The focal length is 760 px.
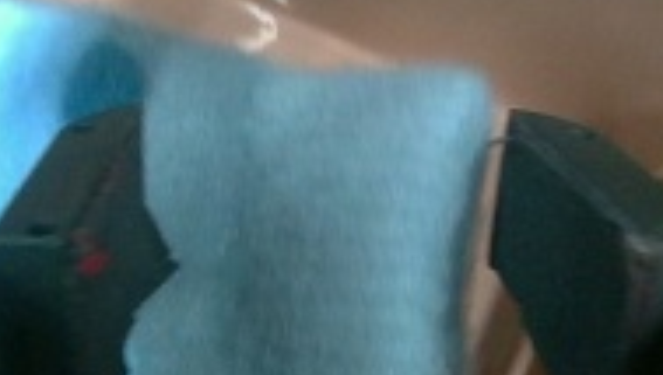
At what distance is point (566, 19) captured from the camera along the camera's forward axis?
13.5 centimetres

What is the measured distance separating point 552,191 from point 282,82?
0.136 ft

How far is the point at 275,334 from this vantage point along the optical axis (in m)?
0.101

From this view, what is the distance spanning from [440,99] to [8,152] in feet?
0.205

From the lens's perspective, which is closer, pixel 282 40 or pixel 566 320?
pixel 566 320

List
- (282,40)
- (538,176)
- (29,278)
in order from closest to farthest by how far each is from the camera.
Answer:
(29,278) → (538,176) → (282,40)

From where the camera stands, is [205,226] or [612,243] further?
[205,226]

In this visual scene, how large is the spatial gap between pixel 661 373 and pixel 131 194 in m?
0.056

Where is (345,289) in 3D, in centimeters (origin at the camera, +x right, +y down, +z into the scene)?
(0.1, 1.3, 9.8)

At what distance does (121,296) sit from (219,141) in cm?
3.1

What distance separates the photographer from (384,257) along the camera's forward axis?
97 mm

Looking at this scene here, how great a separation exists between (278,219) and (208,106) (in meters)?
0.019

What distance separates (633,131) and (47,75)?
109mm

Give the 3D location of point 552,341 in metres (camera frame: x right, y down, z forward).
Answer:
(0.024, 0.017, 0.087)

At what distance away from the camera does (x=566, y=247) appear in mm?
83

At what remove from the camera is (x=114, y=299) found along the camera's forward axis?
7.7cm

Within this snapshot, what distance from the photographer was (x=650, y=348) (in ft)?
0.241

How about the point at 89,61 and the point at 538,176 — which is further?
the point at 89,61

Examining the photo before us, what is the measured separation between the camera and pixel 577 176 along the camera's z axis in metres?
0.083

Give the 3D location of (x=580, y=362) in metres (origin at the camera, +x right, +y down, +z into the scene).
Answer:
(0.025, 0.018, 0.081)

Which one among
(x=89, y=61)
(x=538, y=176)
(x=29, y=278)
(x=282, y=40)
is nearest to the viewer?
(x=29, y=278)

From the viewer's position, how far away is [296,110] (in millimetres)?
105

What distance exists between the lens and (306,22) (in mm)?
181
